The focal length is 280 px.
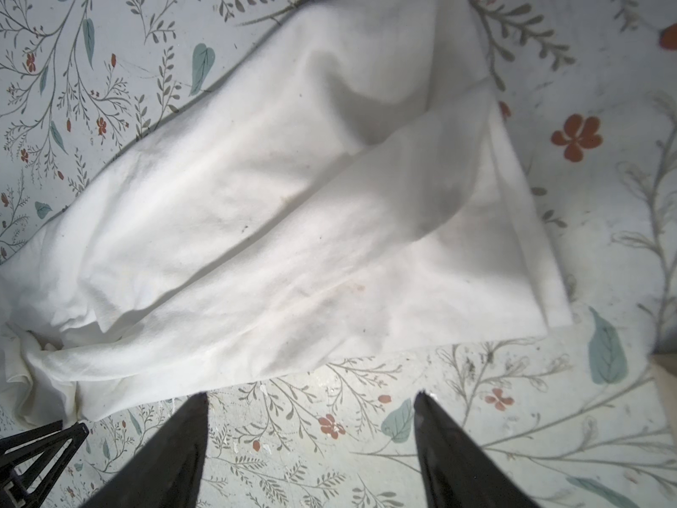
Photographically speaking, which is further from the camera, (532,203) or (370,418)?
(370,418)

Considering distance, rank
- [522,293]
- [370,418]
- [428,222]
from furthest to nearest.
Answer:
[370,418] > [522,293] > [428,222]

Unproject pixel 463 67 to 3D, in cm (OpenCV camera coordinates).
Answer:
(5.6, -8.0, 13.5)

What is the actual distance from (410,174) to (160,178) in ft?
0.568

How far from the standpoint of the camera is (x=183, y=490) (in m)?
0.077

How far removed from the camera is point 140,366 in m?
0.231

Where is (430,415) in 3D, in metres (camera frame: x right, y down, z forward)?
(0.026, 0.043, 0.085)

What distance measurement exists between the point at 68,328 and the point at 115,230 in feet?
0.567

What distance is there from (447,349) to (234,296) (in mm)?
135

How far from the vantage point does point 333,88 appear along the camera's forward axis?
155 millimetres

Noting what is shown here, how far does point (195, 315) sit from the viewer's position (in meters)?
0.202

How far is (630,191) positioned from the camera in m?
0.127

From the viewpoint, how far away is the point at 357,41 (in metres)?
0.136

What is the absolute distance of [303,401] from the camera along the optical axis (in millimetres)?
211

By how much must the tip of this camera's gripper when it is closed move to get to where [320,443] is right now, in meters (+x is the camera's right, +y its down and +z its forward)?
(-0.004, 0.083, 0.119)

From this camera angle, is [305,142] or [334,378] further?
[334,378]

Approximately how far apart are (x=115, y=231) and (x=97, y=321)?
11.6cm

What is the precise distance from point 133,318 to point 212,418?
4.54 inches

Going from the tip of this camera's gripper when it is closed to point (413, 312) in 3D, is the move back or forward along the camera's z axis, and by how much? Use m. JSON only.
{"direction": "forward", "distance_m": 0.063}

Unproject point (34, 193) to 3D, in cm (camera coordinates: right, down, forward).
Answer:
(-32.8, -6.1, 27.5)

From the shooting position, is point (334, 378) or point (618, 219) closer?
point (618, 219)

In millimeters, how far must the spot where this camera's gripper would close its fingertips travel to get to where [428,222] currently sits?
78

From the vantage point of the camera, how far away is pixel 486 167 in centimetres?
12.4

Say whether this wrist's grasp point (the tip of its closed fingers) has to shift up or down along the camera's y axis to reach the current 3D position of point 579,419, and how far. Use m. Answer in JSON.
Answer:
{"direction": "down", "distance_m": 0.027}

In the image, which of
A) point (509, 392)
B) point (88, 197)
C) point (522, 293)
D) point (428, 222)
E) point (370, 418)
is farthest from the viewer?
point (88, 197)

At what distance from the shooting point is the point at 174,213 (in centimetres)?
20.7

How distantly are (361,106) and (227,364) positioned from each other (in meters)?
0.189
